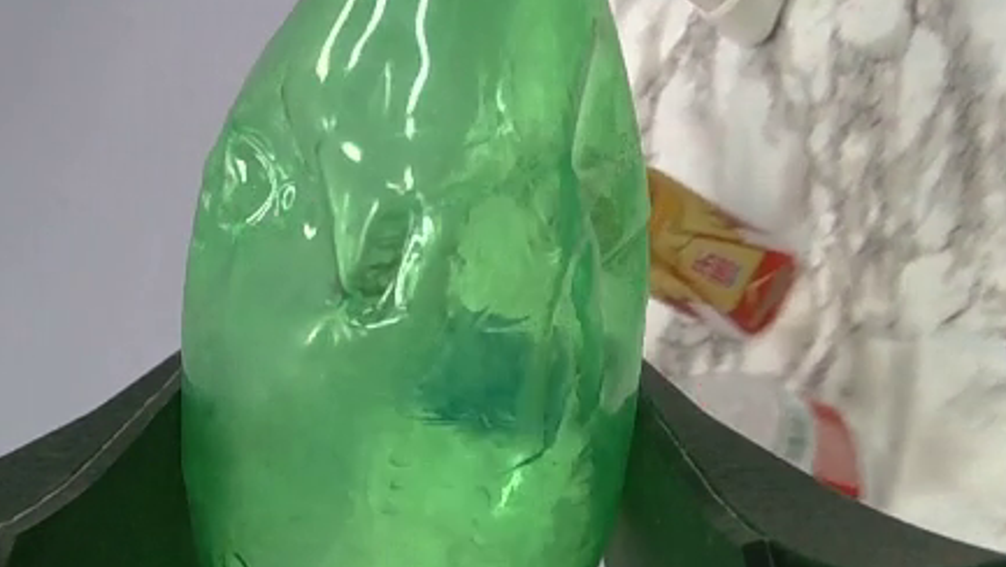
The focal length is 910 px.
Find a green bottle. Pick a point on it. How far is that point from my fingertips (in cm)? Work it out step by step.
Where the fingertips would meet: pixel (407, 361), depth ≈ 14.9 cm
Green bottle: pixel (419, 291), depth ≈ 9.4 cm
Ahead = object depth - fingertip depth = 9.4 - 14.9 = -5.5 cm
Right of the fingertips ≈ 0.4 cm
Down from the fingertips ≈ -1.4 cm
Straight-line distance = sqrt(ahead^2 + right^2 + down^2) = sqrt((-5.5)^2 + 0.4^2 + (-1.4)^2) = 5.7 cm
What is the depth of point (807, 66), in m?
0.57
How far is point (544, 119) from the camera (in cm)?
9.8
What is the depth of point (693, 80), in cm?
64.8
